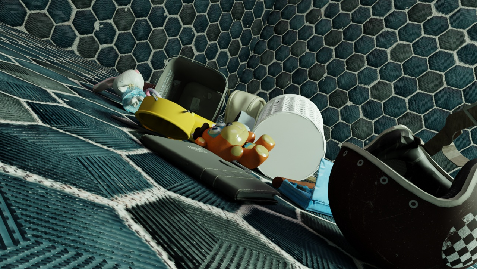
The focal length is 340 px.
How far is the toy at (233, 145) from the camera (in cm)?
73.6
